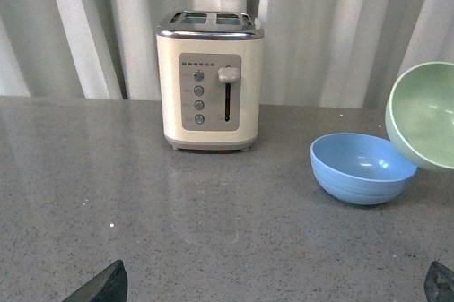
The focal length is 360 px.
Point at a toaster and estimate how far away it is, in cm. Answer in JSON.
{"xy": [210, 50], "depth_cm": 48.0}
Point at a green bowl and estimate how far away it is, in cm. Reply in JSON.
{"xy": [438, 97], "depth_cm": 46.5}
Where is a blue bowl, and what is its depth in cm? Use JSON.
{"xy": [358, 167], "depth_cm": 51.4}
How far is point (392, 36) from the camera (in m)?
0.728
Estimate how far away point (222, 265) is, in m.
0.363
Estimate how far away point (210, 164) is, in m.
0.552
